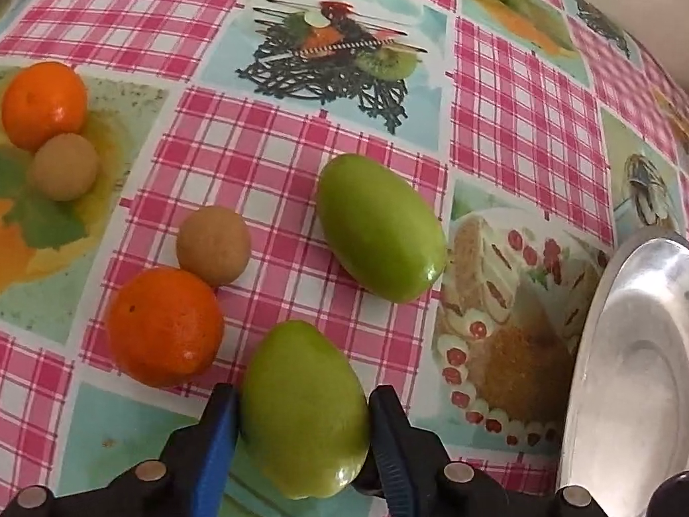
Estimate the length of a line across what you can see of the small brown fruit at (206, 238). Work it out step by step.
Real size ≈ 2.6 cm
Endpoints: (181, 222), (247, 264)
Size in the image = √((247 − 181)² + (264 − 222)²) = 78 px
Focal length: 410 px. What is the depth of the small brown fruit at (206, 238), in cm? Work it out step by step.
Distance = focal length × real size ÷ size in the image = 410 × 2.6 ÷ 78 = 13.7 cm
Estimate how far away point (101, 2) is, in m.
0.163
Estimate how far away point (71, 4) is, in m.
0.160
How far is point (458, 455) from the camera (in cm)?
14.5
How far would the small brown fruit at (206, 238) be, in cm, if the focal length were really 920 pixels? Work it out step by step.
Distance = focal length × real size ÷ size in the image = 920 × 2.6 ÷ 78 = 30.7 cm
